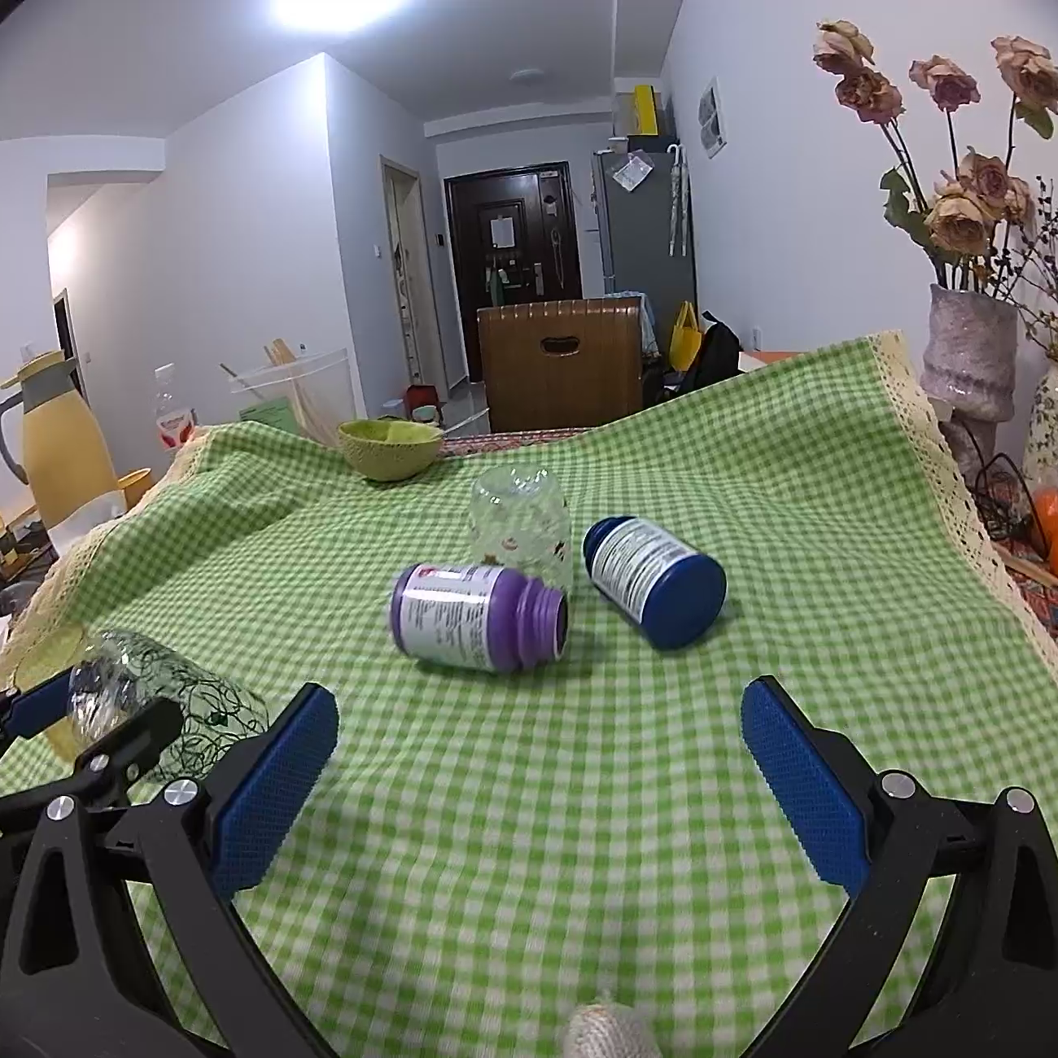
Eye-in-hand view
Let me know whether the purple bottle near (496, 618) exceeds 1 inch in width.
Yes.
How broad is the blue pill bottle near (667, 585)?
Approx. 2.1 inches.
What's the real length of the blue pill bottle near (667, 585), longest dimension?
Approx. 4.0 inches.
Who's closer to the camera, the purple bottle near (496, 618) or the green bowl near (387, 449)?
The purple bottle.
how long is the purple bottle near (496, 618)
Approx. 4.1 inches.
